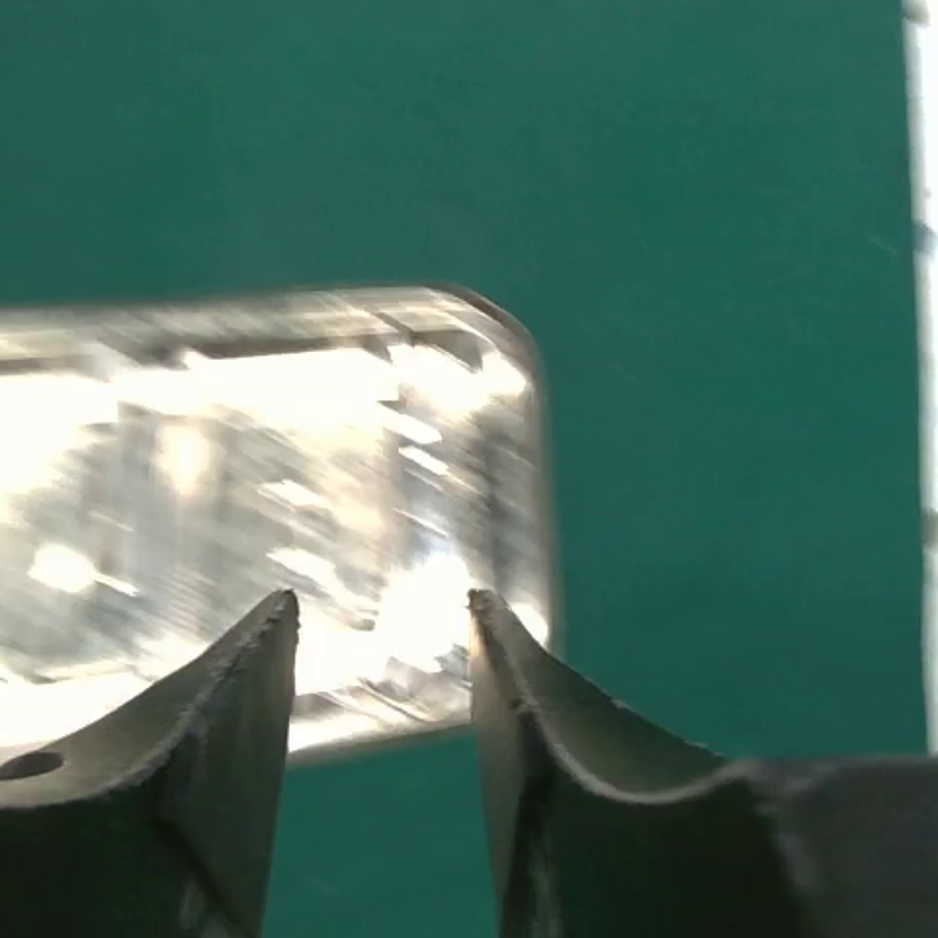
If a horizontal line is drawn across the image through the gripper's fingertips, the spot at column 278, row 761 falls below it.
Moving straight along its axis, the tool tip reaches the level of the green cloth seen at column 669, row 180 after 21 cm.
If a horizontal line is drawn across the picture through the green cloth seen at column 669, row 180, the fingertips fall below it.
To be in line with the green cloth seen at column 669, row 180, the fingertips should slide 11 cm to the right.
